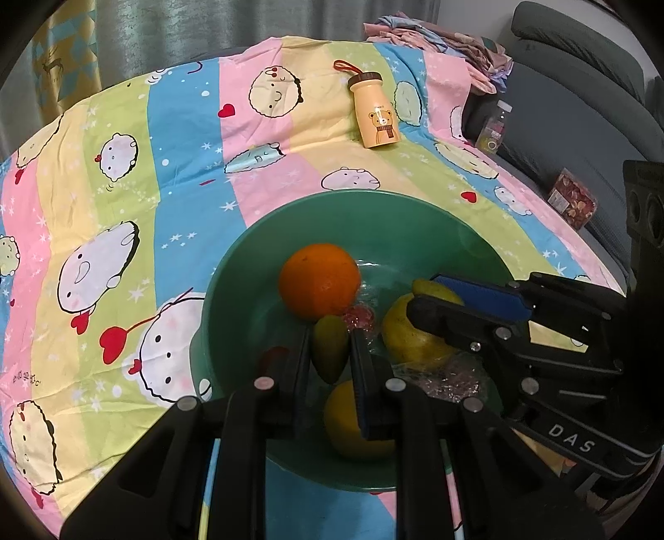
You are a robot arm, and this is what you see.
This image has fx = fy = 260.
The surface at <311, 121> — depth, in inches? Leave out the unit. 15.2
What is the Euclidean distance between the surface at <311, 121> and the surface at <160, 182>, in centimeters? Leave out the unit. 27.7
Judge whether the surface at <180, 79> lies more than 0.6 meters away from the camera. No
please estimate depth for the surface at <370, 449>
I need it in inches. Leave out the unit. 4.5
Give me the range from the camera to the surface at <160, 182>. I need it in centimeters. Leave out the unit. 32.7
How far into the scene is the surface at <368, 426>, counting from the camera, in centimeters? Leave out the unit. 6.6
